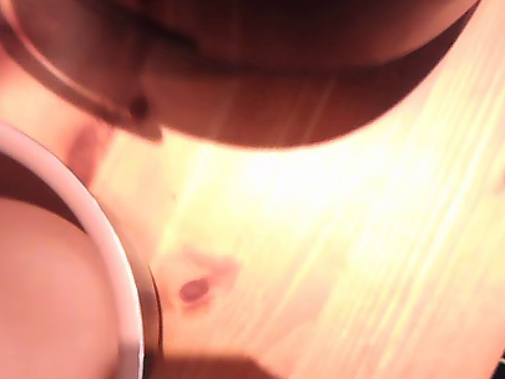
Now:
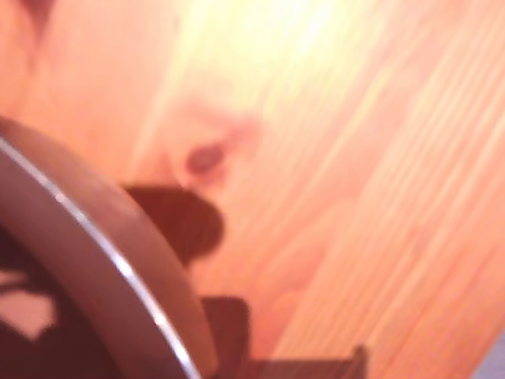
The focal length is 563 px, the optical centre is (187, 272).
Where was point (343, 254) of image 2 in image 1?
[308, 369]
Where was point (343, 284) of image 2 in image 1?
out of view
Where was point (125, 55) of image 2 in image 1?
[136, 216]
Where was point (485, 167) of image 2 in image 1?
[417, 298]
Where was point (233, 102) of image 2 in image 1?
[215, 249]
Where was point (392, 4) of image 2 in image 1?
[328, 180]
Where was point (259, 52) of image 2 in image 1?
[233, 214]
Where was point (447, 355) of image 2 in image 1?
out of view
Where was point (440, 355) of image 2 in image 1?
out of view
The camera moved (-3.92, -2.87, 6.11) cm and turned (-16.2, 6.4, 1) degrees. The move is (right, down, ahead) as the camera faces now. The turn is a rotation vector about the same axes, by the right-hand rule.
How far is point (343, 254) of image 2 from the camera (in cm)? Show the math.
In image 1: (308, 369)
Lens distortion: small
Without the rotation = (308, 369) rotated by (16.2, -6.4, -1) degrees = (243, 207)
Parallax in x = 243 - 343 = -100 px
Pixels from centre = 243 - 187 = 56 px
Depth = (focal length * move right - pixels from centre * move ahead) / parallax = (563 * (-3.92) - 56 * 6.11) / (-100) = (-2206.96 - 342.16) / (-100) = -2549.12 / (-100) = 25.5 cm
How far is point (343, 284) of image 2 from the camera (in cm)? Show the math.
In image 1: out of view, so can't triangulate
Depth by eye ~ 25.7 cm
